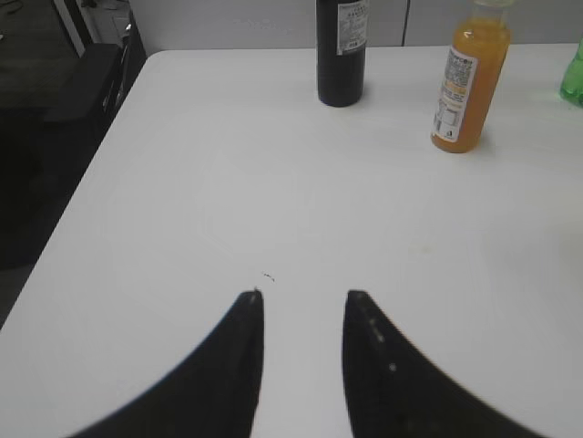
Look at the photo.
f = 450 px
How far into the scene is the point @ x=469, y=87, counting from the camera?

Around 44.0 cm.

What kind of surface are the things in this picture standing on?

They are standing on a plain white tabletop.

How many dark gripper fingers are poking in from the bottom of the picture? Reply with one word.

Two

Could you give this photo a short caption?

Bottles at a table's far edge

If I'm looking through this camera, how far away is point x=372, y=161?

Around 50.6 cm.

